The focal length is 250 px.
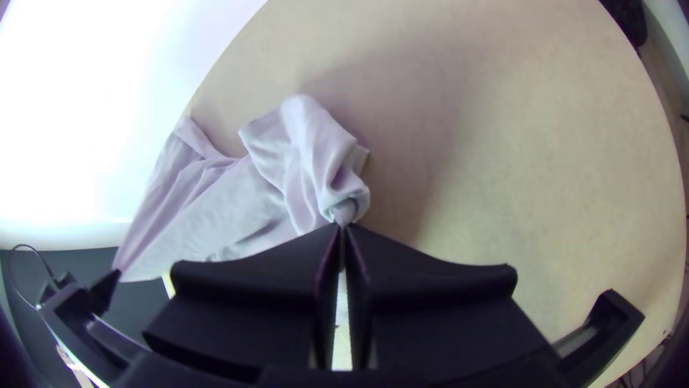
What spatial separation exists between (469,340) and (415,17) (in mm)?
263

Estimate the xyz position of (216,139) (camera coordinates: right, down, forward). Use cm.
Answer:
(-22.0, -4.3, 38.7)

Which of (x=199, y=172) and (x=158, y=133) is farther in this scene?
(x=158, y=133)

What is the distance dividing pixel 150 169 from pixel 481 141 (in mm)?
871

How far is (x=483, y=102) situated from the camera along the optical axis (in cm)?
18.3

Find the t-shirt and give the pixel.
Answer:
(308, 166)

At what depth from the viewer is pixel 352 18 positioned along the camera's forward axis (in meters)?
0.253

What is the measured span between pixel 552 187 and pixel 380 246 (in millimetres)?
180

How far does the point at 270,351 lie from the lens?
29 mm

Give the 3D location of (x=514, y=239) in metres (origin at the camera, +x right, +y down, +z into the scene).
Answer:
(0.144, 0.064, 0.165)

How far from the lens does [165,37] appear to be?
31.4cm

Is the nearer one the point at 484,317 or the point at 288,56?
the point at 484,317

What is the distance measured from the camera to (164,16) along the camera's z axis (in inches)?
10.95

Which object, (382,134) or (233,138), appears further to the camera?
(233,138)

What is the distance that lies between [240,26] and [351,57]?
0.271 meters

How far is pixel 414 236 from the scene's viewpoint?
213 mm

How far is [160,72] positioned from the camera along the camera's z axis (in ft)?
1.223

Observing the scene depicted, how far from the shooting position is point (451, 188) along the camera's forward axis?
0.197 meters
